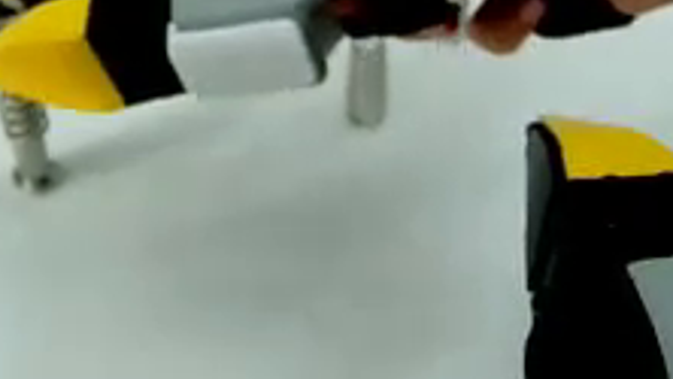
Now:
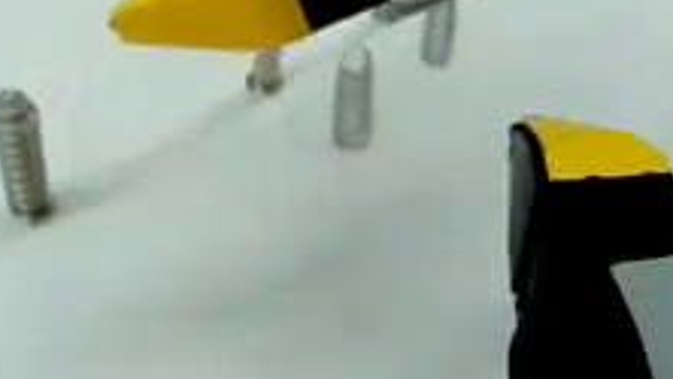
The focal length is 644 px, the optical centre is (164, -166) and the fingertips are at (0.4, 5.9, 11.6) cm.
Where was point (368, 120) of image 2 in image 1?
[381, 100]
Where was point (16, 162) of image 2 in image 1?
[19, 128]
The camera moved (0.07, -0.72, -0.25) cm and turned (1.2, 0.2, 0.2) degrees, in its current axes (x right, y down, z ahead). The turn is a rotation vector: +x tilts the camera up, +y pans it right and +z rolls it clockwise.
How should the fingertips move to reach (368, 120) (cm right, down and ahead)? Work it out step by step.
Match in image 1: (381, 100)
Lens distortion: too large to triangulate
Estimated depth ≈ 23.9 cm
Right of the camera ≈ 8.4 cm
Down from the camera ≈ 11.9 cm
From the fingertips = (right, down, depth) - fingertips = (8.4, 11.9, 23.9) - (0.4, 5.9, 11.6) = (8.0, 6.0, 12.3) cm
Between the fingers? no
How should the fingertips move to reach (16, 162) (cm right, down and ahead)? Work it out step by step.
Match in image 1: (19, 128)
Lens distortion: too large to triangulate
Estimated depth ≈ 18.8 cm
Right of the camera ≈ -4.9 cm
Down from the camera ≈ 10.8 cm
From the fingertips = (right, down, depth) - fingertips = (-4.9, 10.8, 18.8) - (0.4, 5.9, 11.6) = (-5.3, 4.9, 7.2) cm
Between the fingers? no
